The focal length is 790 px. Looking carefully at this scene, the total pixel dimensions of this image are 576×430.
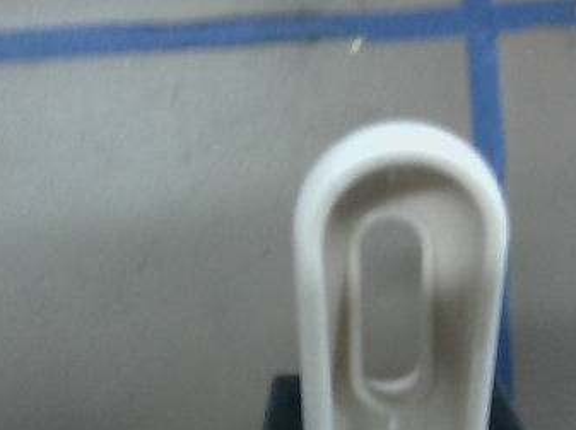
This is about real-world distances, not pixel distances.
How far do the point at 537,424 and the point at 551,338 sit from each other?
28 mm

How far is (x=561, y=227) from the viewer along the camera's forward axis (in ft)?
0.81

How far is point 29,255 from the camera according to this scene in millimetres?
255

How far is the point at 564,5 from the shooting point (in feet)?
0.81

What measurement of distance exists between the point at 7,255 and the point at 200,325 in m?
0.07

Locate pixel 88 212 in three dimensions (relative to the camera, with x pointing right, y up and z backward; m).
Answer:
(-0.064, 0.001, -0.255)

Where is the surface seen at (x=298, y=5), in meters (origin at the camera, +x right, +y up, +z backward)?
(0.003, 0.066, -0.253)

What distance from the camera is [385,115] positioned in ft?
0.82

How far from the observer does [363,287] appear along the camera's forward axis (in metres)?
0.25

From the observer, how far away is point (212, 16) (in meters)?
0.25

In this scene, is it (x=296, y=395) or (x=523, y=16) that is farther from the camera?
(x=523, y=16)

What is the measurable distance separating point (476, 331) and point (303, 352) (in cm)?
3.0

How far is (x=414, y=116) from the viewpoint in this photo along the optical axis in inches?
9.83

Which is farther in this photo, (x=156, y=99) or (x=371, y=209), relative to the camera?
(x=156, y=99)

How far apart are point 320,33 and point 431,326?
0.13 meters

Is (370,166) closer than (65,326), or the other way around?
(370,166)

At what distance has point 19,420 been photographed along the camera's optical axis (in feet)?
0.84

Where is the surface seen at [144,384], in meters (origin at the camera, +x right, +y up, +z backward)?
(-0.046, -0.054, -0.253)

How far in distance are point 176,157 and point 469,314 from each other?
141 millimetres

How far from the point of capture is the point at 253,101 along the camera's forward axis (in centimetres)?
25.3

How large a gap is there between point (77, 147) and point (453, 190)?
155mm
